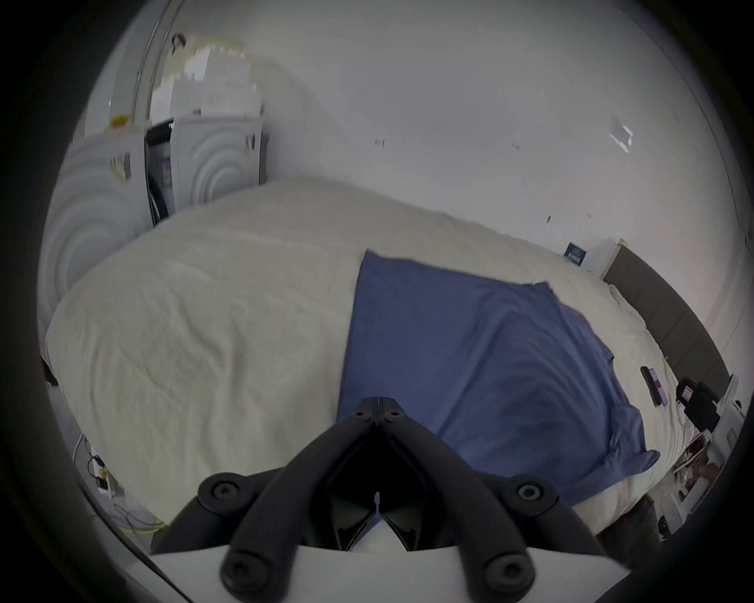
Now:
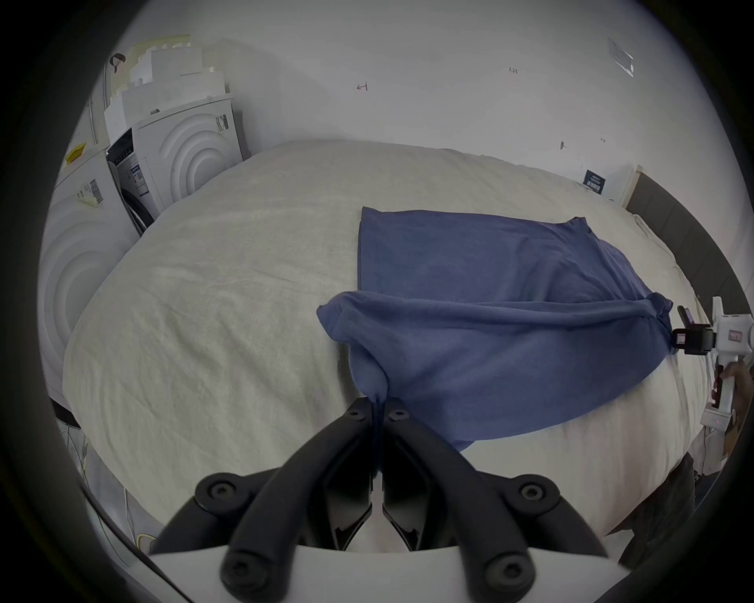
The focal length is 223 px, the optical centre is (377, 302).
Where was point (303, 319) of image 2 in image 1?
[301, 335]
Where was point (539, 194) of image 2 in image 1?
[515, 261]
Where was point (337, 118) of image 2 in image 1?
[350, 163]
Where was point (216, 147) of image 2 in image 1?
[239, 164]
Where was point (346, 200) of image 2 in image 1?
[347, 245]
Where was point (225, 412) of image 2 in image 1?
[225, 393]
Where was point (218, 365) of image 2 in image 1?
[224, 355]
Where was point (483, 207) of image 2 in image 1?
[460, 269]
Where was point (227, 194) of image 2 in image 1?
[244, 212]
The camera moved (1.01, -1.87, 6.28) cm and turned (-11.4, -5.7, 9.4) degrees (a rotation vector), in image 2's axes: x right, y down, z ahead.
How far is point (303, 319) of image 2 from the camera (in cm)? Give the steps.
Same point in image 1: (301, 335)
Lens distortion: small
Without the rotation = (301, 335) rotated by (11.4, 5.7, -9.4) degrees = (328, 300)
Parallax in x = 328 - 303 = 25 px
Pixels from centre = 328 - 377 = -49 px
Depth = (focal length × move right - pixels from centre × move ahead) / parallax = (223 × 1.01 - (-49) × 6.28) / 25 = (225.23 - (-307.72)) / 25 = 532.95 / 25 = 21.3 cm
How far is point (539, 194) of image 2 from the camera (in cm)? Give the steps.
Same point in image 1: (515, 261)
Lens distortion: too large to triangulate
Estimated depth ≈ 48.3 cm
